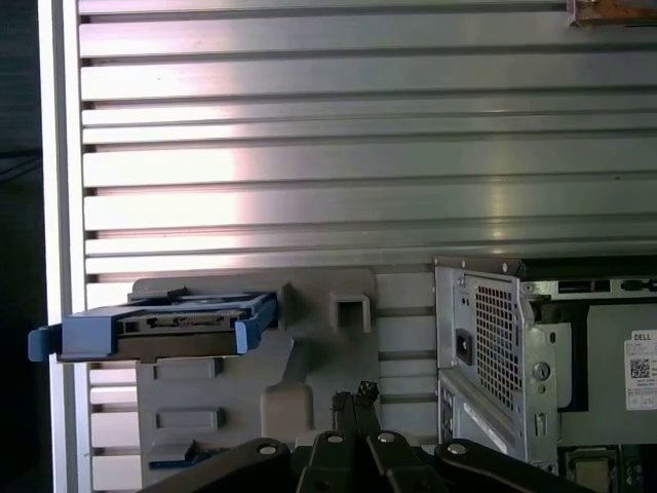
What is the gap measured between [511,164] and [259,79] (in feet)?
0.804

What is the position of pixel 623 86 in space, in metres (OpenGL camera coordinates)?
(0.274, 0.153, -0.373)

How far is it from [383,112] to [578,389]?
10.63 inches

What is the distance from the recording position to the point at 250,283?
36.4cm

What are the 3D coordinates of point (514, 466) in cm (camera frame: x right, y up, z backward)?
(4.6, -5.4, -10.0)

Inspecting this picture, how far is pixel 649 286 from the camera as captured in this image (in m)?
0.204

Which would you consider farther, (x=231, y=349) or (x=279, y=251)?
(x=279, y=251)

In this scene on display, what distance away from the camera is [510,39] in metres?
0.371

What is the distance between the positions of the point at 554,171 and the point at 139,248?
390 mm

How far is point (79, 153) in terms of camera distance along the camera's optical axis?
1.213 ft

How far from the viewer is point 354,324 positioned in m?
0.357

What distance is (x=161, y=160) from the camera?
37.0 centimetres

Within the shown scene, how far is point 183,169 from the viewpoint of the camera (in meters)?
0.370

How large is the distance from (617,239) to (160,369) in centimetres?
43.2

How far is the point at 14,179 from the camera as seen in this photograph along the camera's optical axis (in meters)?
1.177

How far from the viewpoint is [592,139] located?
0.373 m

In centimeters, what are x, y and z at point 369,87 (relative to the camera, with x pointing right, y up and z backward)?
(3.7, 14.9, -37.1)

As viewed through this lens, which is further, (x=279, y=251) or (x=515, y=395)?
(x=279, y=251)

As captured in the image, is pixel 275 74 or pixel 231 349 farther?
pixel 275 74

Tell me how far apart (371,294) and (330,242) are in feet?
0.195

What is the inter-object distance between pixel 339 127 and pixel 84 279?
0.892 feet
